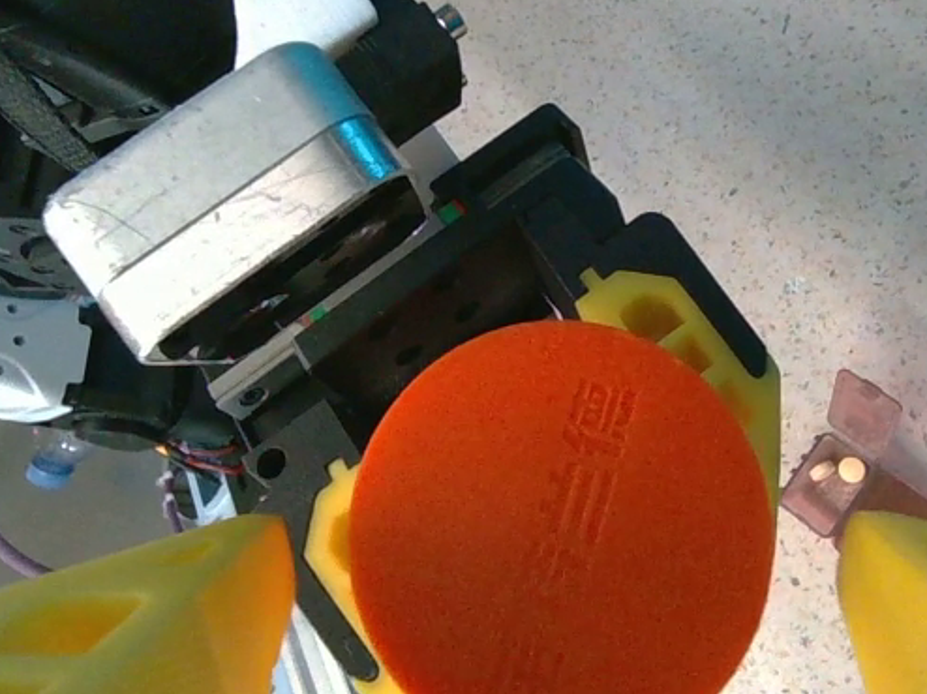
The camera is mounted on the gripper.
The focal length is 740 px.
Query: How far does the hand need to go straight ahead to be even with the pale pill @ (851, 469)?
A: 17.7 centimetres
B: 31.3 centimetres
Result: A
Query: Looking at the image, how far left or right of the fingertips is the pale pill @ (851, 469)?
A: right 12.5 centimetres
B: left 12.5 centimetres
Result: A
